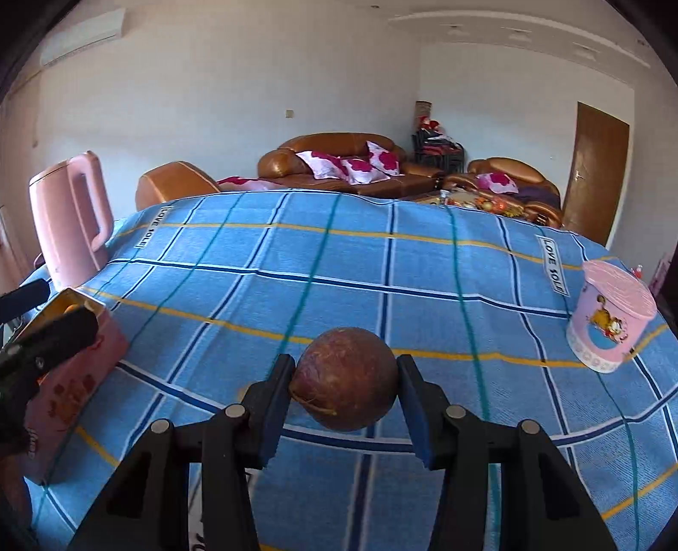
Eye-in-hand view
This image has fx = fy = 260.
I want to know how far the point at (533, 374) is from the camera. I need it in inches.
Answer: ~6.5 in.
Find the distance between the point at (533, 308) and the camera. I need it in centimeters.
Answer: ~23.5 cm.
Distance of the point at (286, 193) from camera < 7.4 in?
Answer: No.
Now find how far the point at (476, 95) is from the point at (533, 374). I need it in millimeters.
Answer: ~4370 mm.
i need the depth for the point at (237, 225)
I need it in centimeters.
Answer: ~34.1 cm.
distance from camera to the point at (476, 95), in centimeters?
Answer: ~288.0 cm.
